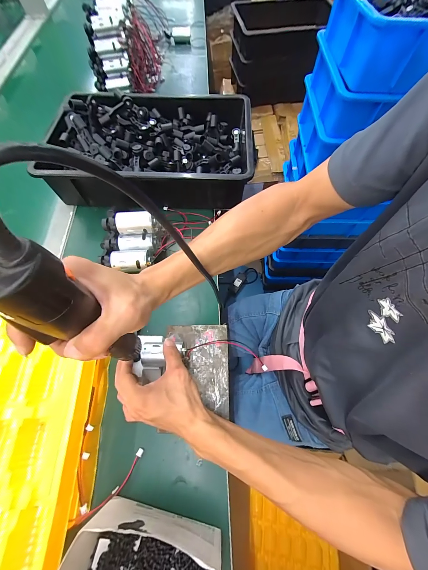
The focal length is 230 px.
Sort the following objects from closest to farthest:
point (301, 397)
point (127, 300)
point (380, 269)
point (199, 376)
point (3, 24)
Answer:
1. point (127, 300)
2. point (380, 269)
3. point (199, 376)
4. point (301, 397)
5. point (3, 24)

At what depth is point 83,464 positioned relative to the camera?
0.286 m

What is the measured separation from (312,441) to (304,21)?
64.76 inches

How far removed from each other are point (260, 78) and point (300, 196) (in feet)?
3.601

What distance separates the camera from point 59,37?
41.23 inches

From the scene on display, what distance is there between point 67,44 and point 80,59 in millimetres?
65

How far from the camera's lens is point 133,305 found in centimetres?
17.5

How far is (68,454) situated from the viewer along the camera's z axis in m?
0.270

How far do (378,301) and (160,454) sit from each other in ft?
1.082

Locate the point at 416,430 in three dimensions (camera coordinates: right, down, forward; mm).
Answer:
(195, 140, 220)

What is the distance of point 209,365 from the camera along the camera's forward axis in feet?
1.133

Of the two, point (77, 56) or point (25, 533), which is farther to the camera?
point (77, 56)

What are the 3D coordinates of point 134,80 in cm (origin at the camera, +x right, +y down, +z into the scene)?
(-21.7, -56.1, 62.7)

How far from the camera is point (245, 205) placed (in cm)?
27.5

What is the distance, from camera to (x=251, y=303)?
0.574m

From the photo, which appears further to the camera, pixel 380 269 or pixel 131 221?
pixel 131 221

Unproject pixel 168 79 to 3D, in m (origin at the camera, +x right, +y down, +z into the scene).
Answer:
(-0.147, -0.665, 0.741)

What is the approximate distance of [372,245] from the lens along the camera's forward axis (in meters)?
0.236

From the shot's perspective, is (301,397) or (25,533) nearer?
(25,533)

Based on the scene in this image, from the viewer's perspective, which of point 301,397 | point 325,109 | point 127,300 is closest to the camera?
point 127,300

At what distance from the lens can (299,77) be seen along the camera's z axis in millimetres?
1090

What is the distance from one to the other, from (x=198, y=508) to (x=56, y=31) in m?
1.750

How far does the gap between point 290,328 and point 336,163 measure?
0.345 metres
